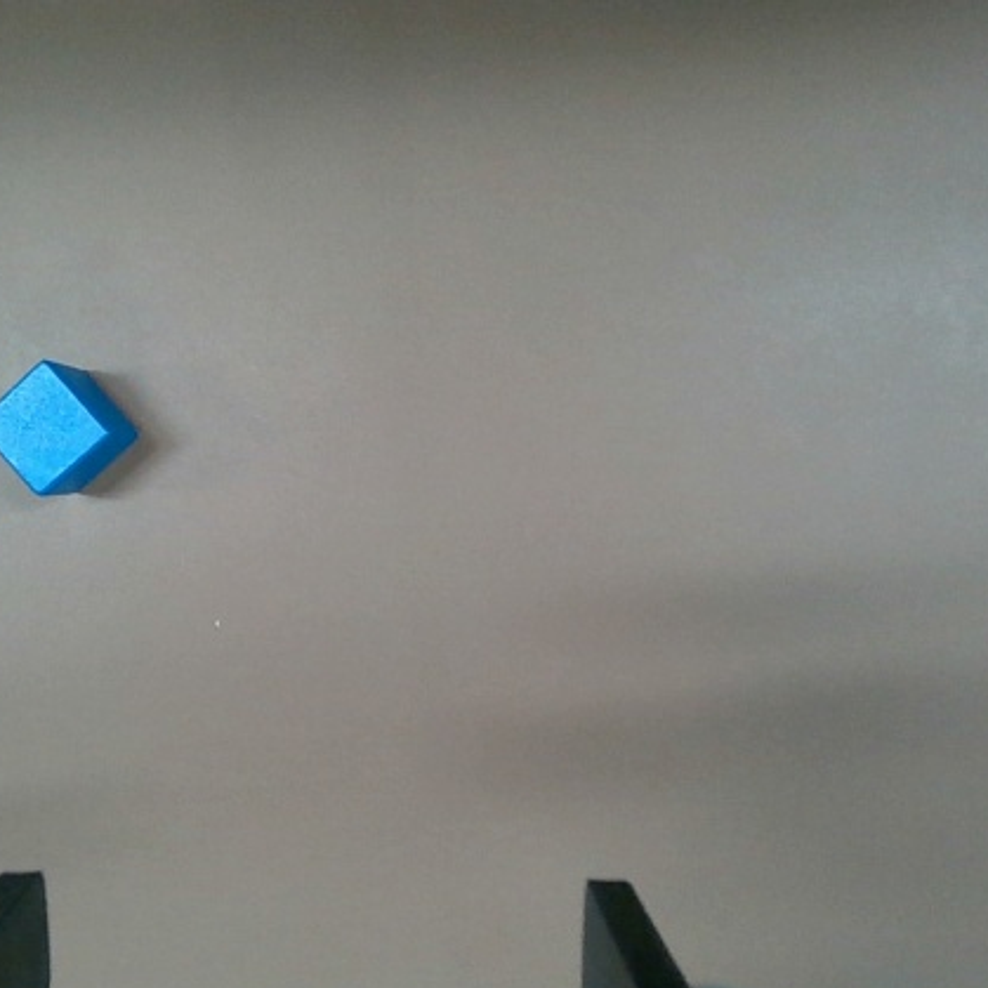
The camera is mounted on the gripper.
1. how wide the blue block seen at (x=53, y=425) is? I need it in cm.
6.3 cm
